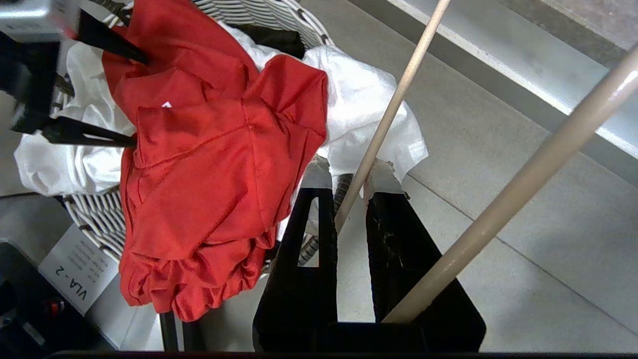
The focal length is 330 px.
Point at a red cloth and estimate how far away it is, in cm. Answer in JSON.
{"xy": [213, 167], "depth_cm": 27.5}
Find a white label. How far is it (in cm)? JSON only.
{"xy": [78, 269], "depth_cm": 45.9}
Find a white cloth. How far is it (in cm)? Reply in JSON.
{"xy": [61, 168], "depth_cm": 36.7}
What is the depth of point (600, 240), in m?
0.611
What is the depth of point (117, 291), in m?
0.449
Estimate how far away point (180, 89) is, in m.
0.318
